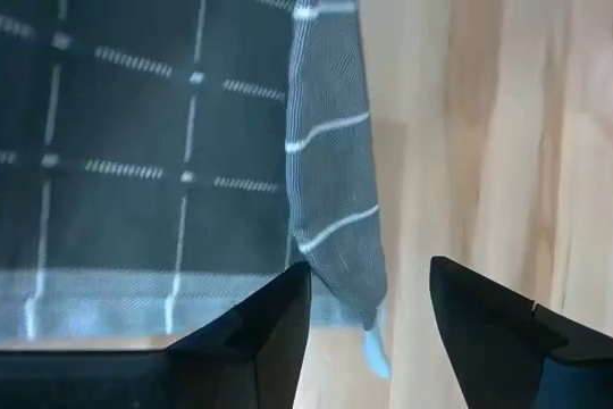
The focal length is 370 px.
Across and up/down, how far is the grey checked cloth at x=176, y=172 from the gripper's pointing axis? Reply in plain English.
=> The in-plane displacement from the gripper axis to the grey checked cloth at x=176, y=172 amounts to 6.0 centimetres left and 2.8 centimetres up.
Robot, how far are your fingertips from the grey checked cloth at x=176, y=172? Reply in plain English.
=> The grey checked cloth lies roughly 6.7 centimetres from the fingertips.
